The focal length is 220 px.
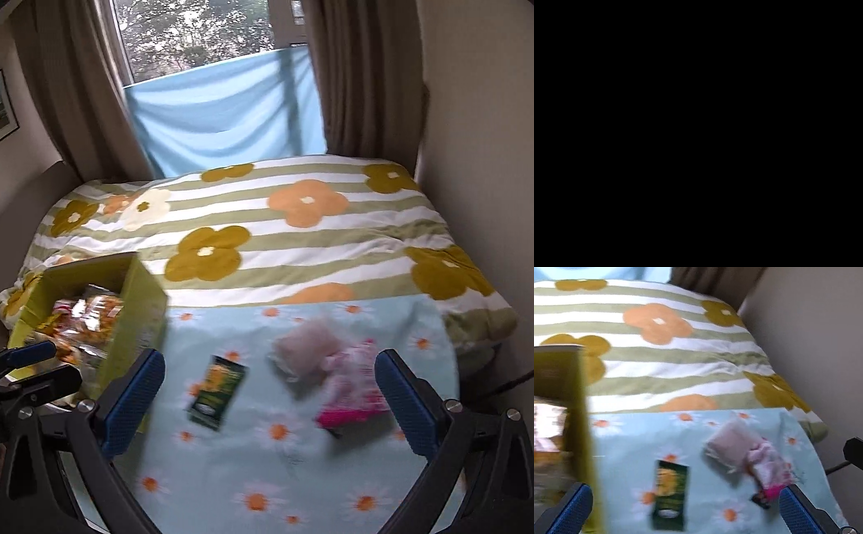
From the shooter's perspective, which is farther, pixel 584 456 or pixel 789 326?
pixel 789 326

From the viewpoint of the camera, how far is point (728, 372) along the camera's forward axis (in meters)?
0.824

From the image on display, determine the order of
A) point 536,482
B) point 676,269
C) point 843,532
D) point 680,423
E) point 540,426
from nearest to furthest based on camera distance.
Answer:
point 843,532 → point 536,482 → point 540,426 → point 680,423 → point 676,269

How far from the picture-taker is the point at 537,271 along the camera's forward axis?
0.838 m

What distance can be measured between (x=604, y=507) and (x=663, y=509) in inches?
3.20

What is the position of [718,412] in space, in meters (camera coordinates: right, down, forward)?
(0.041, 0.025, 0.449)

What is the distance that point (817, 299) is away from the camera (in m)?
0.847

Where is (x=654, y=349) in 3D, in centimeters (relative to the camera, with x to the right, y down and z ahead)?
(-15.4, -18.3, 76.4)

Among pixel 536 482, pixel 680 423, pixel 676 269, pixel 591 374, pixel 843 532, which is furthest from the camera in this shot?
pixel 676 269

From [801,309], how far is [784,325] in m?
0.133

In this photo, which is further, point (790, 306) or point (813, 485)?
point (790, 306)

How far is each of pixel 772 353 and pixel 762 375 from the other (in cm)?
33.3

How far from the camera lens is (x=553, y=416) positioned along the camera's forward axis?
20.6 centimetres

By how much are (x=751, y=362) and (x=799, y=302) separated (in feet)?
1.413

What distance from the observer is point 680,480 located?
0.318 m

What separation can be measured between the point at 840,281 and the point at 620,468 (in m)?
1.037

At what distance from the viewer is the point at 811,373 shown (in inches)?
35.98

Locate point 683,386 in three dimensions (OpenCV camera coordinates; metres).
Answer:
(-0.047, -0.044, 0.701)

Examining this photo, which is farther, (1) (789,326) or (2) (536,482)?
(1) (789,326)

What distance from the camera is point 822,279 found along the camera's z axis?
31.56 inches

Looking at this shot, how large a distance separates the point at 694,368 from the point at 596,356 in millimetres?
332

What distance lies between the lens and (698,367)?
0.787m

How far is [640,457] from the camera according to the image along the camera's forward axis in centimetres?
32.0
